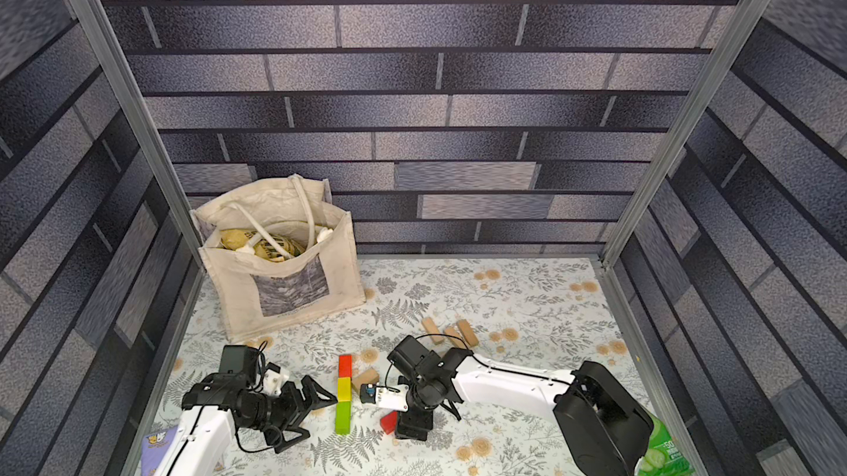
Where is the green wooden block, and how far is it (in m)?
(343, 411), 0.922 m
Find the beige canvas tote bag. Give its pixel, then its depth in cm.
(275, 252), 91.5 cm
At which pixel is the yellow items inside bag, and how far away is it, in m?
(230, 239), 0.924 m
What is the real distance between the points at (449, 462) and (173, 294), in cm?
81.7
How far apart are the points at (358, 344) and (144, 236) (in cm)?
55.7
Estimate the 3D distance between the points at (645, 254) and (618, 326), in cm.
21.0
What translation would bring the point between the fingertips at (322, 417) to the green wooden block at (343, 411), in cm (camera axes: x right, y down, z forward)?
2.9, 2.0, 11.4
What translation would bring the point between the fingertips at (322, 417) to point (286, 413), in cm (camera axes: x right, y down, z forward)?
-4.9, -3.1, -8.6
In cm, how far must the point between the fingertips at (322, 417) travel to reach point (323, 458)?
12.3
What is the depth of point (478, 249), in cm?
126.8
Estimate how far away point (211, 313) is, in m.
1.105
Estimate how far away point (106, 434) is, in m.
0.844
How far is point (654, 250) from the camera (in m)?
1.075
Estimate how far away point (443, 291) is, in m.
1.161
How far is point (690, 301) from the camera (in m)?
0.943
